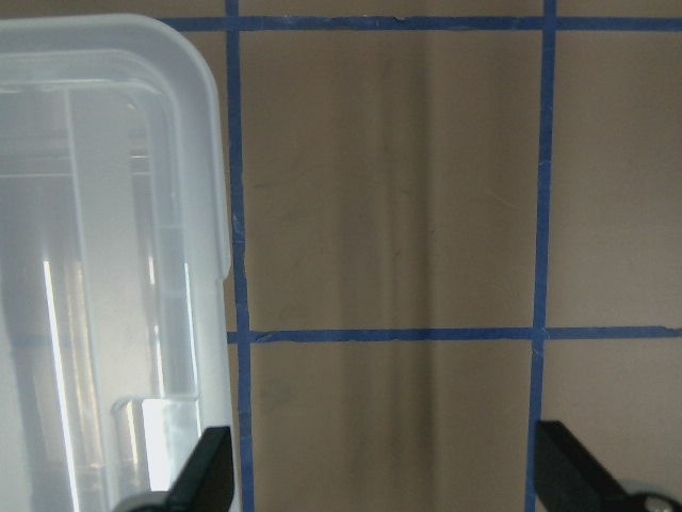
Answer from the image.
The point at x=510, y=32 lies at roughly 0.412 meters from the camera.
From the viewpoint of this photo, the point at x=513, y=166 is 0.424 meters away.
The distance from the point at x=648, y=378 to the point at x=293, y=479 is 0.335 meters.
